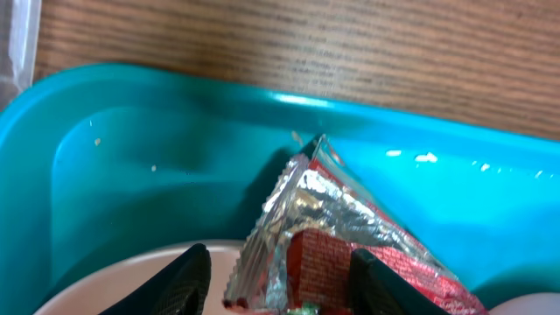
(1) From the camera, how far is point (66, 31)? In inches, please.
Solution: 4.2in.
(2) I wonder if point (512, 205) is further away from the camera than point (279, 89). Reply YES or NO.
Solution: YES
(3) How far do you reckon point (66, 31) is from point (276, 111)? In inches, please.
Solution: Roughly 3.3in.
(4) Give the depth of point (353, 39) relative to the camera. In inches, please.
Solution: Somewhere near 4.7in.
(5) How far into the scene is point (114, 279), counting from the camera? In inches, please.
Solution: 4.2in from the camera.
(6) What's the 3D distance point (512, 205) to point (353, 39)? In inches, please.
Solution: Best guess: 4.7in.
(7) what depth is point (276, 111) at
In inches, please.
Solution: Roughly 4.4in from the viewpoint.
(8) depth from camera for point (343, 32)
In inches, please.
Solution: I'd estimate 4.6in.
